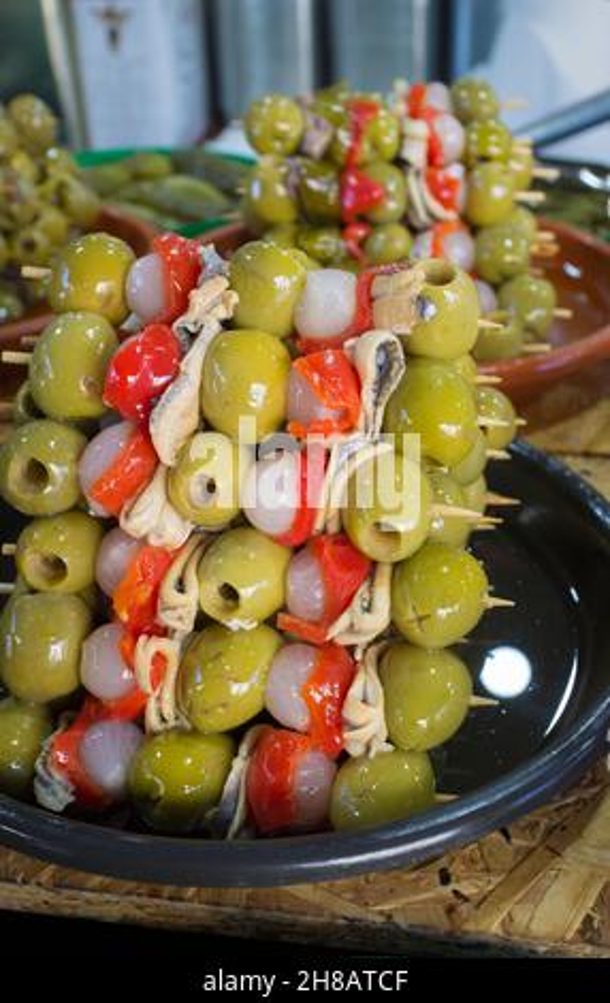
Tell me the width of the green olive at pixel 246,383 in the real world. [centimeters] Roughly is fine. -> 2 cm
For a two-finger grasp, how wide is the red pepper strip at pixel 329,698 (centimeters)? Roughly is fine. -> 1 cm
